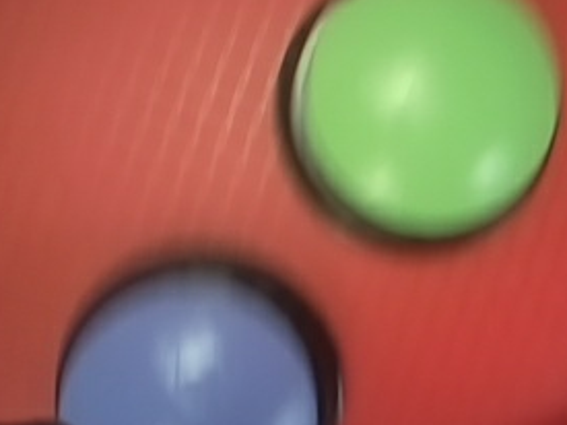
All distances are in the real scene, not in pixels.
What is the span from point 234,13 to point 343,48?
0.169 ft

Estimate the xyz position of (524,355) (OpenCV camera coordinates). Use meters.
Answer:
(0.079, 0.047, 0.216)

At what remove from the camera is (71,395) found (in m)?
0.193

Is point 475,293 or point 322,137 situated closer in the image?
point 322,137

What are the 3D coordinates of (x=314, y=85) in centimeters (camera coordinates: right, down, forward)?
(0.8, -3.4, 18.4)

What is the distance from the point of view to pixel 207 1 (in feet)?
0.722

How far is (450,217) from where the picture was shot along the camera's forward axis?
18.3 centimetres

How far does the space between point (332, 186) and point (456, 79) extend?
0.045m

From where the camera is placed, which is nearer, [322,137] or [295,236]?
[322,137]

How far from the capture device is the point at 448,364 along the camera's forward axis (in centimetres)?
21.7

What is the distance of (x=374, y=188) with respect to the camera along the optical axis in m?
0.183

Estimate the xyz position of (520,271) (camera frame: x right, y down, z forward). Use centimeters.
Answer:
(7.7, 1.9, 21.6)

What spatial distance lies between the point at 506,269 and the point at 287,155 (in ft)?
0.265

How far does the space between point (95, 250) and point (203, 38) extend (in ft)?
0.246

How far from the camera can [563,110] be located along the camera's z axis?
0.216 metres

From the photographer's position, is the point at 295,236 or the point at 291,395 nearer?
the point at 291,395

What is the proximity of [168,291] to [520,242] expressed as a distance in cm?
11.3

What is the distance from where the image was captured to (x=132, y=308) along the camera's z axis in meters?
0.189

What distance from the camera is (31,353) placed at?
0.723ft

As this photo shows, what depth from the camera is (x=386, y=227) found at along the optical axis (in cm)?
18.8

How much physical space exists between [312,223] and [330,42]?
0.060 metres
